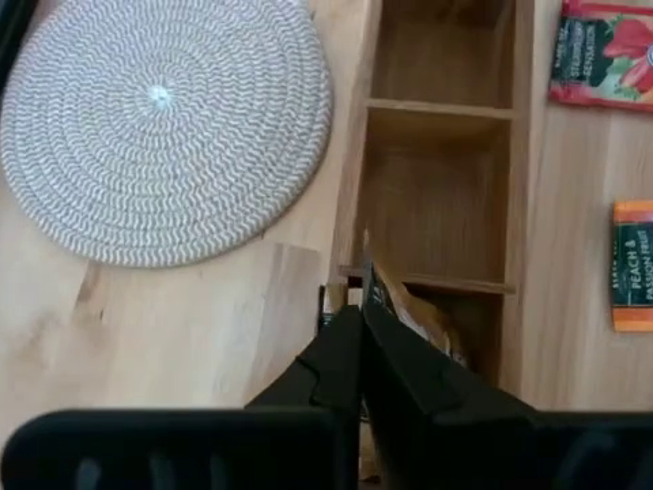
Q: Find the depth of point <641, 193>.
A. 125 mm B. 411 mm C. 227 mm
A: C
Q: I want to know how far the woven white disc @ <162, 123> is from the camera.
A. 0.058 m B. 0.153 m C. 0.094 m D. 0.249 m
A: D
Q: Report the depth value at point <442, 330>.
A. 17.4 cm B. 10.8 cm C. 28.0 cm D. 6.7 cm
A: A
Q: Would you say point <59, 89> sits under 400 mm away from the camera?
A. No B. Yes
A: B
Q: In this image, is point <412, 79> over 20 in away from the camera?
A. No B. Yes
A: A
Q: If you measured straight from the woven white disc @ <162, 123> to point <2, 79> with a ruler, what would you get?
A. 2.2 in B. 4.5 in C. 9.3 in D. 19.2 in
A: B
